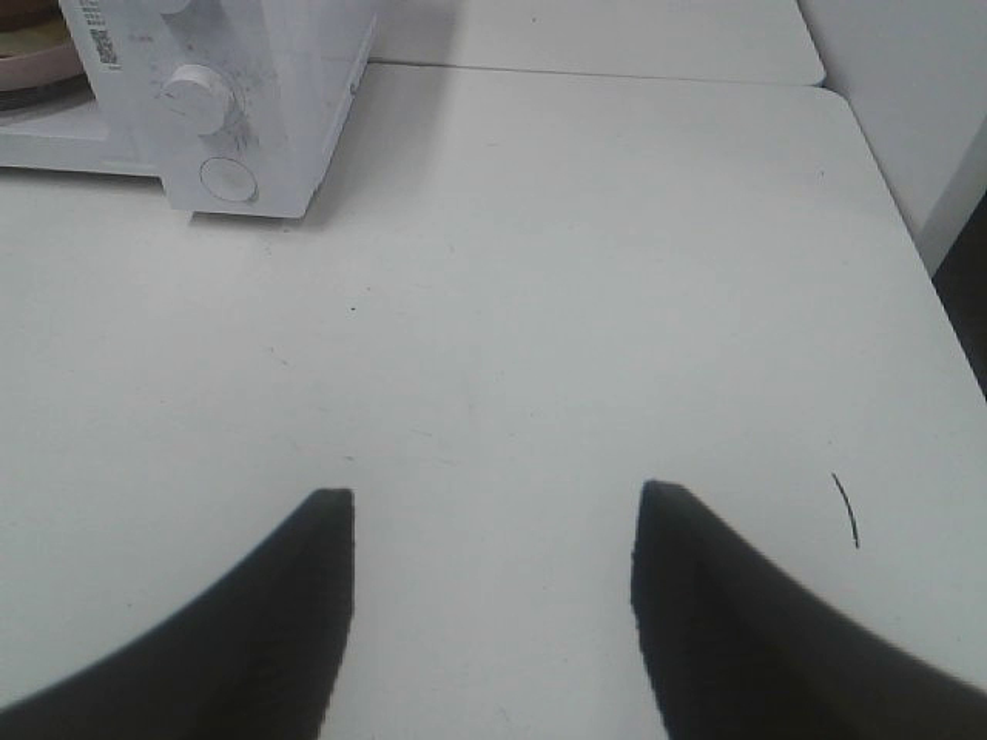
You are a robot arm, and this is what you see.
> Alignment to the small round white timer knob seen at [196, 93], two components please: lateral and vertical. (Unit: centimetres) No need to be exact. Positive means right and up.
-16, 5
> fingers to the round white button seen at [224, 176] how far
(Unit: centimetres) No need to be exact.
44
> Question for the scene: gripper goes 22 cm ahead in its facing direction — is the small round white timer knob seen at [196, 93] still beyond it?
yes
